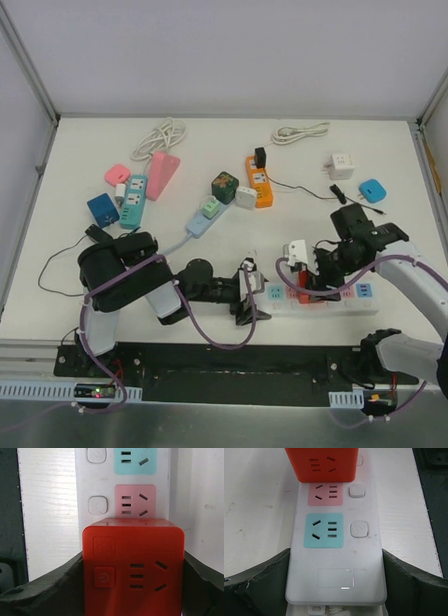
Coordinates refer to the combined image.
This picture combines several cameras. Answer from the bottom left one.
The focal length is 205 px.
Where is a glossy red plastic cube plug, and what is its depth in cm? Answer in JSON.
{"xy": [133, 576], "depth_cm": 11.4}
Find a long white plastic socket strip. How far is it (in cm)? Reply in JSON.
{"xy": [100, 478], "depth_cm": 16.7}
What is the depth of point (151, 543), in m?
0.112
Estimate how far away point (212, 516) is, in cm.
20.3
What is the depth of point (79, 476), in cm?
16.6
